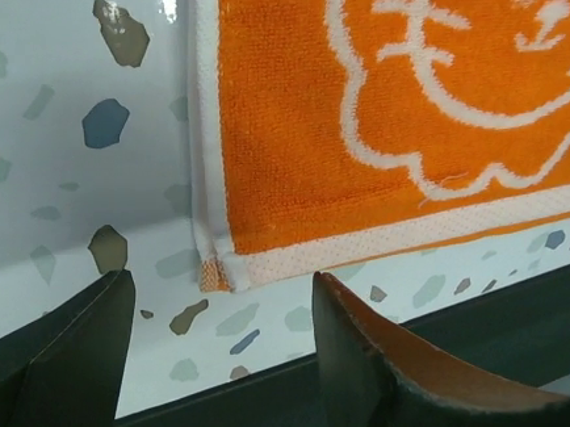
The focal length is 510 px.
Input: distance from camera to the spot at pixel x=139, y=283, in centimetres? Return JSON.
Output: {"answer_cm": 17.9}
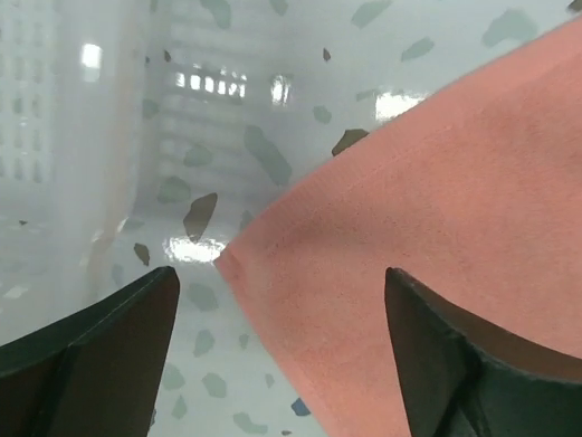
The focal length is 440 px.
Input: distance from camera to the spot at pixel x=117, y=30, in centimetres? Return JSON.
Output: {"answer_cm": 19.5}
